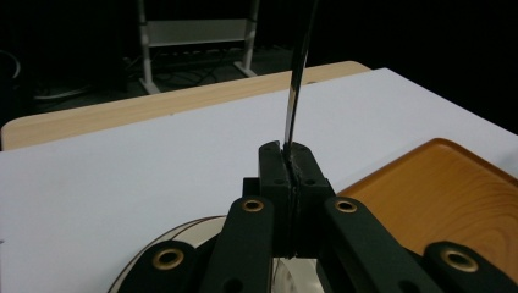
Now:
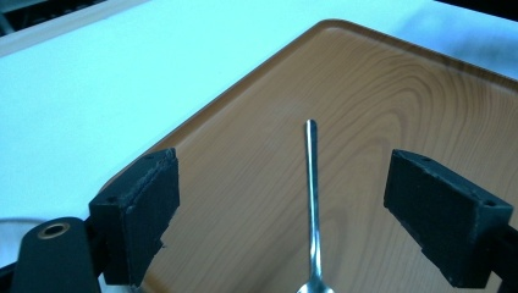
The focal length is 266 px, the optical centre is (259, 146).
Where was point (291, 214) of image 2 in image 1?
hidden
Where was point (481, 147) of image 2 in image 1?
out of view
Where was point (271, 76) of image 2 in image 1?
[399, 171]
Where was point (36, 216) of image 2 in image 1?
hidden
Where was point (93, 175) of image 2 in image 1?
hidden
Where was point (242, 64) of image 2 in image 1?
[375, 154]
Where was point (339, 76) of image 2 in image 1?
[451, 186]
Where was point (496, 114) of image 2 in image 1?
out of view
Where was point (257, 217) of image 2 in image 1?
hidden
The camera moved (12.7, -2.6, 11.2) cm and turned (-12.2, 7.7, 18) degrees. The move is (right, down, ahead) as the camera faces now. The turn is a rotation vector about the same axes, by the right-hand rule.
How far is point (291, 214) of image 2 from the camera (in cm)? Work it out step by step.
Same point in image 1: hidden, so can't triangulate
Depth by eye ≈ 19.1 cm
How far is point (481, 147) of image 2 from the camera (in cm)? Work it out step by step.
Same point in image 1: out of view, so can't triangulate
Depth by eye ≈ 24.2 cm
